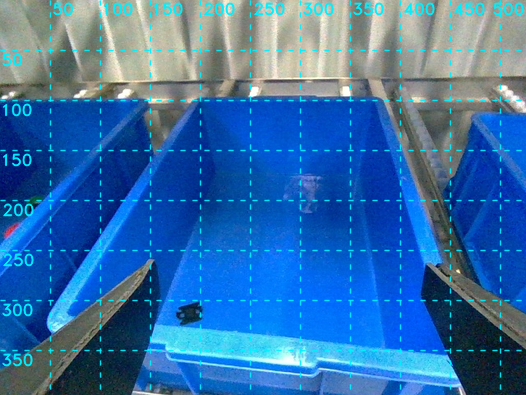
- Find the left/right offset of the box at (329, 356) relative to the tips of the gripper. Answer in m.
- right by 0.041 m
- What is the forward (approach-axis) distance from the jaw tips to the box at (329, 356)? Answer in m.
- 0.076 m
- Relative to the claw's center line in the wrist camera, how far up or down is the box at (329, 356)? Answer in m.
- down by 0.150 m
